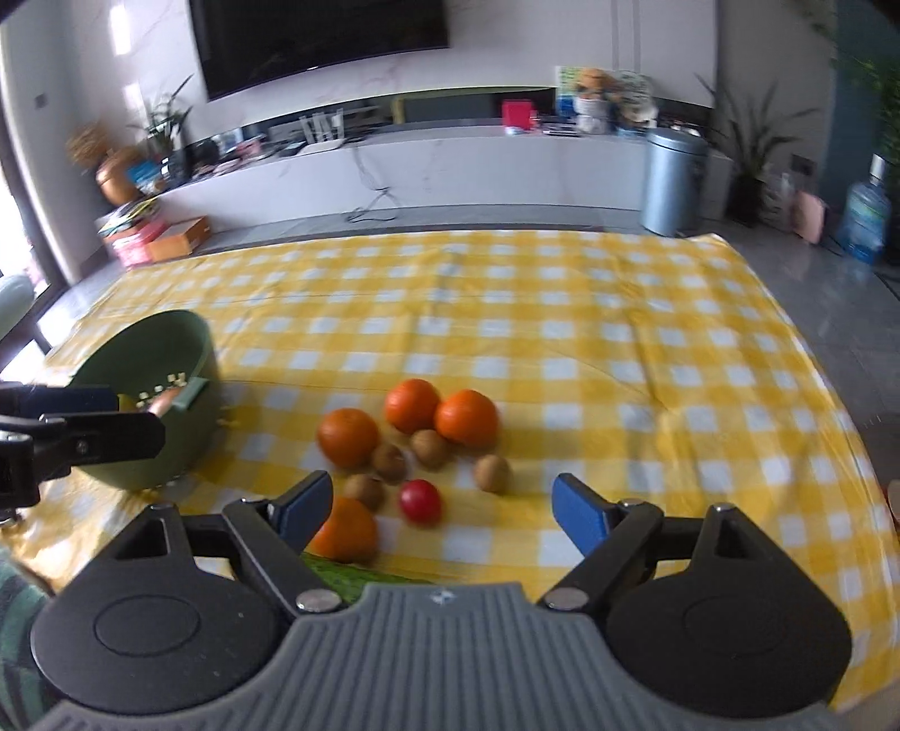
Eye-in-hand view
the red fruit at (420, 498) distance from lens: 26.6 cm
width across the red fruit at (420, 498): 2.7 cm
